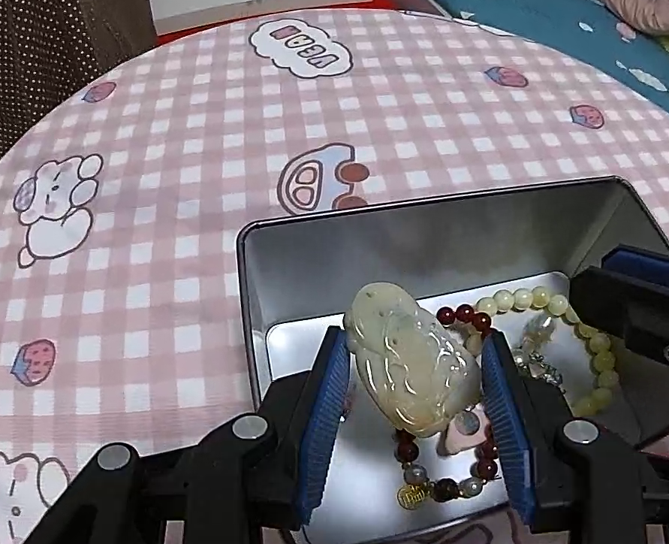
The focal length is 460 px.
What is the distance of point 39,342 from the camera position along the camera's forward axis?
18.5 cm

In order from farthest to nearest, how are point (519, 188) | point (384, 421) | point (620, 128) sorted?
point (620, 128) → point (384, 421) → point (519, 188)

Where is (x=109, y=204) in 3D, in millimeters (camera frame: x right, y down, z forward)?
(-125, -33, 230)

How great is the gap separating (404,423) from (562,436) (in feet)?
0.153

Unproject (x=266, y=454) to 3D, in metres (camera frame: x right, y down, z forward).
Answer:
(-0.013, 0.033, 0.080)

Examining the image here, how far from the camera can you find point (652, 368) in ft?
0.485

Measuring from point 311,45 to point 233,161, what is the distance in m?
0.133

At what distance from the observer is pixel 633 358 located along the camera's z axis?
0.524 ft

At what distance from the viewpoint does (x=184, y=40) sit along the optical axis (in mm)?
323

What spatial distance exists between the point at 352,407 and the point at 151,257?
0.386 ft

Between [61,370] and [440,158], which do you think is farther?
[440,158]

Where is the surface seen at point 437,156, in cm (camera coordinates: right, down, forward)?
(5.7, -6.5, 25.1)

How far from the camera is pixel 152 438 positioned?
0.165m

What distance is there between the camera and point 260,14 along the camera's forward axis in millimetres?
1058

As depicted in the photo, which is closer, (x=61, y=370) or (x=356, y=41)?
(x=61, y=370)

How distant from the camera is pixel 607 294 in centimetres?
11.1

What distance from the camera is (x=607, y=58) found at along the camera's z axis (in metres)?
0.867

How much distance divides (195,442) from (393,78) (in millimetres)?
253

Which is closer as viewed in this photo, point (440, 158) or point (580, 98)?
point (440, 158)

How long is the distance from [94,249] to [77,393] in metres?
0.075

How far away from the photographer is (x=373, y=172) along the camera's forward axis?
243 millimetres

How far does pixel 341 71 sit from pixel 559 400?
273 millimetres

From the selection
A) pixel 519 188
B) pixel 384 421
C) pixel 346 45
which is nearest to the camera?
pixel 519 188
